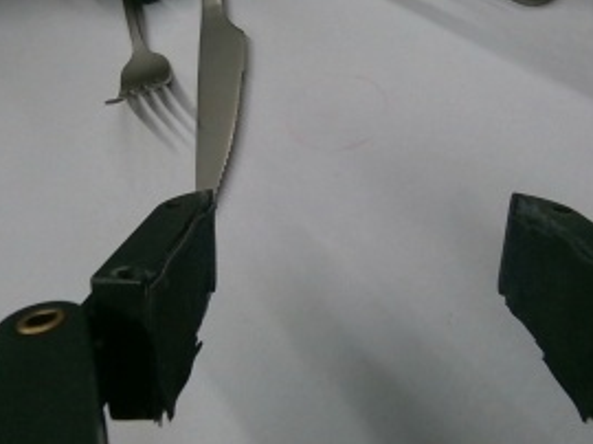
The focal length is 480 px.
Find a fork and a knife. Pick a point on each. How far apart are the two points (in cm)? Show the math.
Fork: at (148, 71), depth ≈ 21.3 cm
Knife: at (222, 38), depth ≈ 21.6 cm
Difference in the image plane ≈ 3.7 cm
Depth difference = 21.6 - 21.3 = 0.3 cm
Distance = √(difference in the image plane² + depth difference²) = √(3.7² + 0.3²) = 3.7 cm
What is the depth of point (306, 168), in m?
0.172
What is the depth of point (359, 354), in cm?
13.3
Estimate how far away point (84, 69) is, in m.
0.226
